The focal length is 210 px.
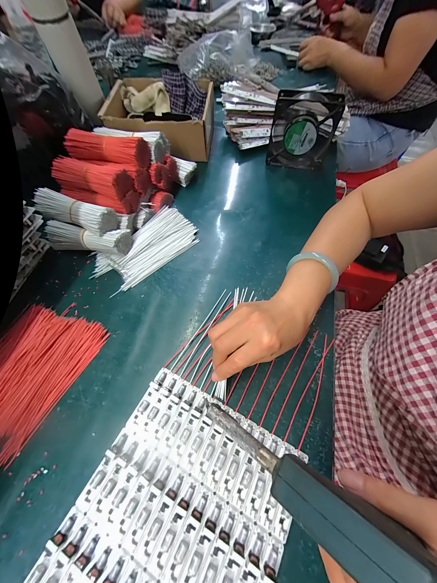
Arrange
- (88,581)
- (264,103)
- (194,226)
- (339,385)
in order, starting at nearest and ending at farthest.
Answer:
(88,581) → (339,385) → (194,226) → (264,103)

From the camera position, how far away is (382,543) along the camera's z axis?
10.4 cm

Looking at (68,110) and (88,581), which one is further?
(68,110)

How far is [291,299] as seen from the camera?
0.26 metres

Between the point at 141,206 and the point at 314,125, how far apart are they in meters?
0.35

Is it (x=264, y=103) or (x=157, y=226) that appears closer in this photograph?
(x=157, y=226)

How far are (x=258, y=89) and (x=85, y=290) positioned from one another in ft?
1.91

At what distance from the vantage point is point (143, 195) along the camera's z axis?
0.38m

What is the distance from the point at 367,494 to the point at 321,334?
0.17 meters

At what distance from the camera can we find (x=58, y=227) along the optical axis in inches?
13.93

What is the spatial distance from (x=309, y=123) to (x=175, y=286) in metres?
0.39

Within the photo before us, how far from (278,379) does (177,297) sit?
0.599 feet

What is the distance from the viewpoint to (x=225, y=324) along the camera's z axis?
238 millimetres

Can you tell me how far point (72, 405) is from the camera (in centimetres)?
25.3

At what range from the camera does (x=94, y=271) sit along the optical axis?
0.35 meters

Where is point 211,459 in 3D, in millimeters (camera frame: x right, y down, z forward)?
(-8, 179, 223)

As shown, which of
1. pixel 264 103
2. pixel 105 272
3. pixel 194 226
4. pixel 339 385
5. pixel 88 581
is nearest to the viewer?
pixel 88 581

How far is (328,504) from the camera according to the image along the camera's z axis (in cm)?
12.1

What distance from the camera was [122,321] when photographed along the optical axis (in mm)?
307

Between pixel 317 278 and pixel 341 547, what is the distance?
224 millimetres

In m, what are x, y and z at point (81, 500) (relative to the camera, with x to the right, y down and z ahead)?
(-0.137, 0.209, 0.209)

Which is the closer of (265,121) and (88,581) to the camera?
(88,581)

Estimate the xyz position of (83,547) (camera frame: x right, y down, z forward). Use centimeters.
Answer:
(-12.3, 23.4, 19.1)
